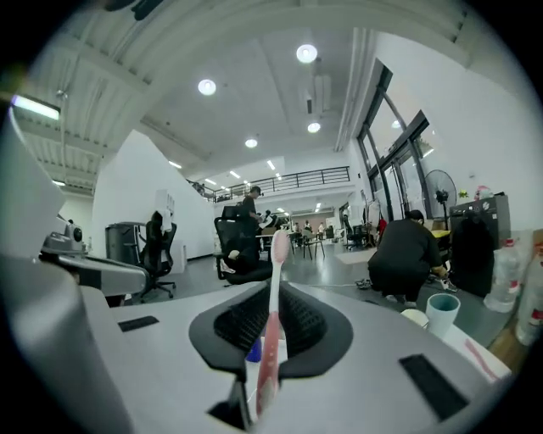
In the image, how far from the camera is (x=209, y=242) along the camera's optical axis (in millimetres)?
5068

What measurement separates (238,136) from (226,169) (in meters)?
2.237

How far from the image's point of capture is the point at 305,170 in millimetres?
6345

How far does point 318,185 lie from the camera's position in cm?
591.5

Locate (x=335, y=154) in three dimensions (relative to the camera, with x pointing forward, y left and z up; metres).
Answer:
(5.991, -3.159, 3.433)

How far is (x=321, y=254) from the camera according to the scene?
364.6cm

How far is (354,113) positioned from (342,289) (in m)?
5.706

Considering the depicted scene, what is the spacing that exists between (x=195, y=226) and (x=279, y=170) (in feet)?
17.311

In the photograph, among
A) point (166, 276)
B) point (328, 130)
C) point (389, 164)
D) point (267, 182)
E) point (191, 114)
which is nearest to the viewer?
point (166, 276)

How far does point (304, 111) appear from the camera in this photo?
4.395 m

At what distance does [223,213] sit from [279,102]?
17.744 ft

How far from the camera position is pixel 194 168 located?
763.7 centimetres

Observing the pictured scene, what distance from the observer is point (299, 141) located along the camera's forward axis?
616.5 centimetres

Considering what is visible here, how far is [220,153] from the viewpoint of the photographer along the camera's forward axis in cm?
691.4

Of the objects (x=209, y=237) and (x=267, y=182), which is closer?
(x=209, y=237)

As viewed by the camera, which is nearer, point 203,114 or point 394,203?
point 394,203

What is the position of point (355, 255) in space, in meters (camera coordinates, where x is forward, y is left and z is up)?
(3.019, -2.097, -0.942)

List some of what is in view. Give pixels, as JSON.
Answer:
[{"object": "teal cup", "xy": [441, 311]}, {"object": "pink toothbrush", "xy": [273, 331]}]
